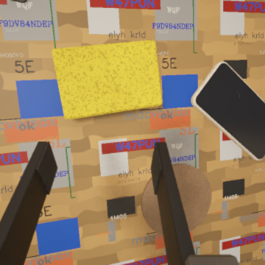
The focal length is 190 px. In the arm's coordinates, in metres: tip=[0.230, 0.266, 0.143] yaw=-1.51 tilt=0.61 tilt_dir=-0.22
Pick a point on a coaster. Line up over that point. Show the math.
Coaster: at (190, 193)
Going straight down, the gripper lands at: (93, 133)
Offset right in the image ~ 0.128 m
Offset up in the image ~ -0.085 m
Image right, in the arm's axes = (cos(yaw), sin(yaw)) = (cos(-1.51), sin(-1.51)) = (0.061, -0.998)
Image up, in the arm's axes = (-sin(yaw), cos(yaw)) = (0.998, 0.061)
Move = offset right * image right + offset up * image up = 0.128 * (0.061, -0.998) + (-0.085) * (0.998, 0.061) = (-0.077, -0.133) m
New position = tip + move = (0.230, 0.266) + (-0.077, -0.133) = (0.153, 0.133) m
Distance to move = sqrt((-0.077)**2 + (-0.133)**2) = 0.154 m
Lined up already (within 0.02 m)? 0.154 >= 0.02, so no
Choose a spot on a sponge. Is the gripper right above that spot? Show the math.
Sponge: at (107, 78)
Going straight down, the gripper lands at: (93, 133)
Offset right in the image ~ 0.015 m
Offset up in the image ~ 0.060 m
Image right, in the arm's axes = (cos(yaw), sin(yaw)) = (cos(-1.51), sin(-1.51)) = (0.061, -0.998)
Image up, in the arm's axes = (-sin(yaw), cos(yaw)) = (0.998, 0.061)
Move = offset right * image right + offset up * image up = 0.015 * (0.061, -0.998) + 0.060 * (0.998, 0.061) = (0.061, -0.011) m
New position = tip + move = (0.230, 0.266) + (0.061, -0.011) = (0.291, 0.255) m
Distance to move = sqrt(0.061**2 + (-0.011)**2) = 0.062 m
Lined up (within 0.02 m)? 0.062 >= 0.02, so no
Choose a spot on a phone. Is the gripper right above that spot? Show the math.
Phone: at (238, 111)
Going straight down, the gripper lands at: (93, 133)
Offset right in the image ~ 0.190 m
Offset up in the image ~ 0.027 m
Image right, in the arm's axes = (cos(yaw), sin(yaw)) = (cos(-1.51), sin(-1.51)) = (0.061, -0.998)
Image up, in the arm's axes = (-sin(yaw), cos(yaw)) = (0.998, 0.061)
Move = offset right * image right + offset up * image up = 0.190 * (0.061, -0.998) + 0.027 * (0.998, 0.061) = (0.039, -0.188) m
New position = tip + move = (0.230, 0.266) + (0.039, -0.188) = (0.269, 0.078) m
Distance to move = sqrt(0.039**2 + (-0.188)**2) = 0.192 m
Lined up (within 0.02 m)? 0.192 >= 0.02, so no
